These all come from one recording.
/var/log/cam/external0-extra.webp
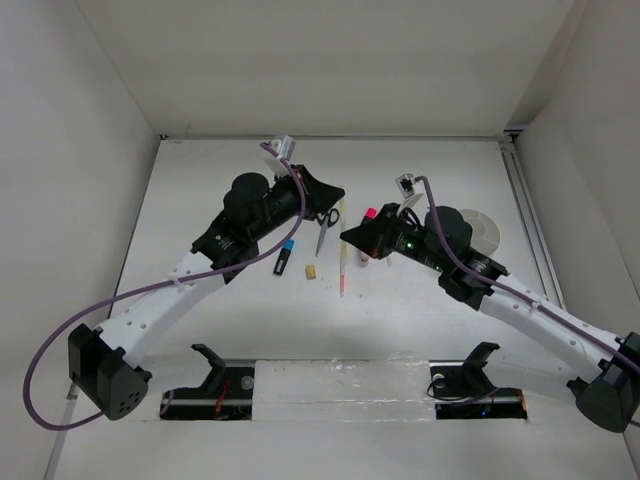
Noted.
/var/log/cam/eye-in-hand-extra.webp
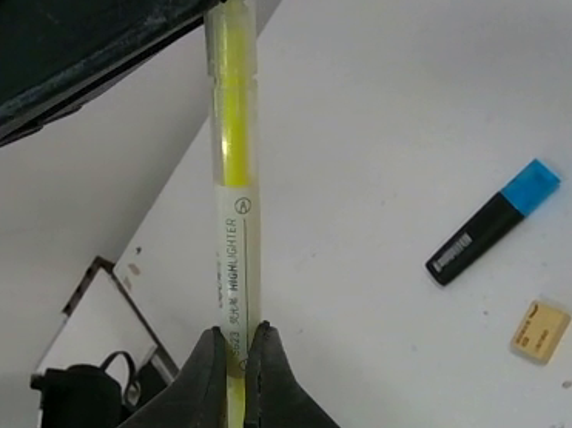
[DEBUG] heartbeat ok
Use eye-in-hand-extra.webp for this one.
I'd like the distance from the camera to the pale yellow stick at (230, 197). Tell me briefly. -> The pale yellow stick at (230, 197) sits about 0.122 m away.
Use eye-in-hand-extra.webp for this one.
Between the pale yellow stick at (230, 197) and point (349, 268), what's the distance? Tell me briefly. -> Looks like 0.391 m.
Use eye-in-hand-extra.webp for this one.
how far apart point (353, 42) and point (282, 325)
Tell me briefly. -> About 0.293 m.
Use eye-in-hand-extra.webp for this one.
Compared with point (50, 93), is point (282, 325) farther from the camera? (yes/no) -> Yes.
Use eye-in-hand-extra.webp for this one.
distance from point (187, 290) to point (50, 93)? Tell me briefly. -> roughly 0.538 m
